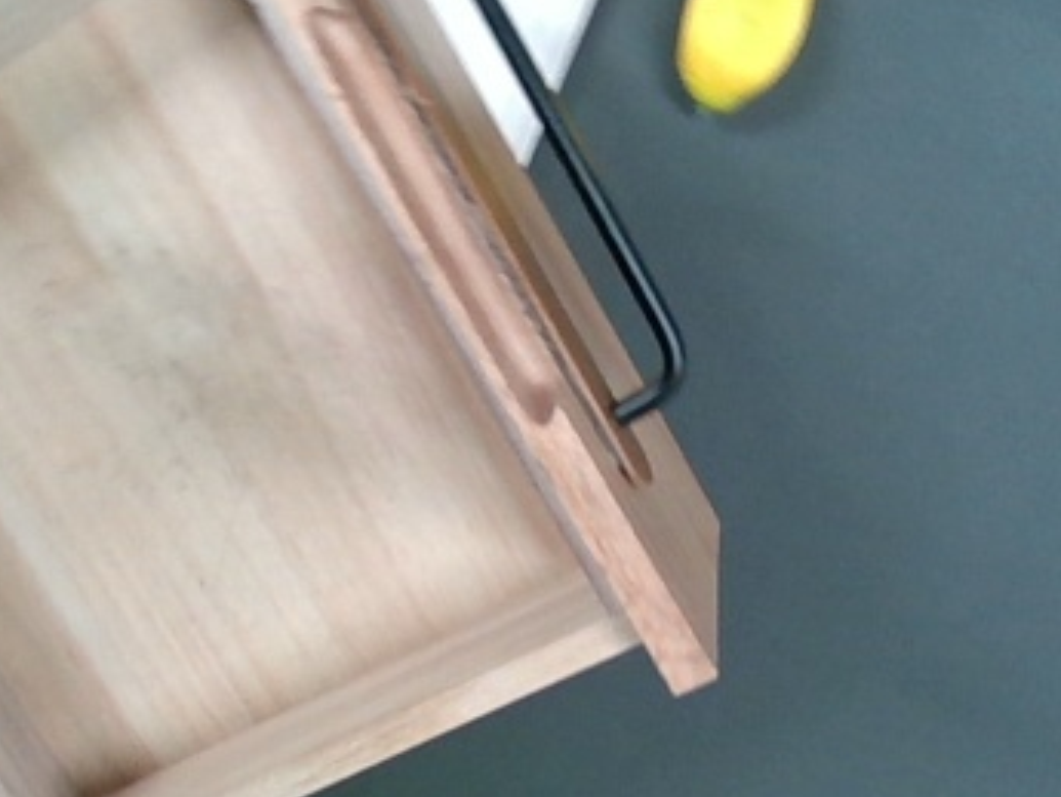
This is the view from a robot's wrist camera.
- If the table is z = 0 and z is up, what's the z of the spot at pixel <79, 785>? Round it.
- 27 cm
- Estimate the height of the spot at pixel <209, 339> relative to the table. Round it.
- 26 cm
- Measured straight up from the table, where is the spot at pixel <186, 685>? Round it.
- 27 cm
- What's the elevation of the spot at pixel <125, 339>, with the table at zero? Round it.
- 26 cm
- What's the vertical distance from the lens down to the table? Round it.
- 62 cm
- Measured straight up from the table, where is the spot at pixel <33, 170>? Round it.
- 26 cm
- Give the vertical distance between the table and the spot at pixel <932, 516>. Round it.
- 0 cm
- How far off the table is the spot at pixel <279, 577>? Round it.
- 26 cm
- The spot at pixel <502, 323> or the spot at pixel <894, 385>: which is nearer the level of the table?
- the spot at pixel <894, 385>
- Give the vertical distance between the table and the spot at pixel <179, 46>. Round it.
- 26 cm
